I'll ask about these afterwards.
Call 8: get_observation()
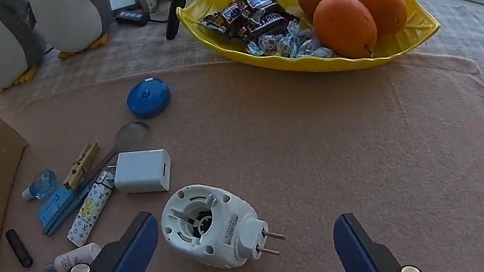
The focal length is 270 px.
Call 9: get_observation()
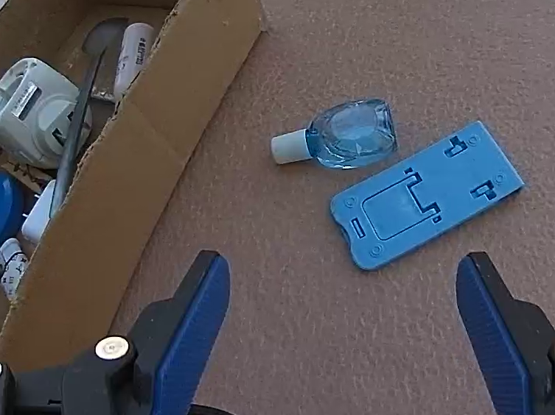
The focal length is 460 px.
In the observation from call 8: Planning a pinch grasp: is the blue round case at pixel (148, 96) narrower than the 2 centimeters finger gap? no
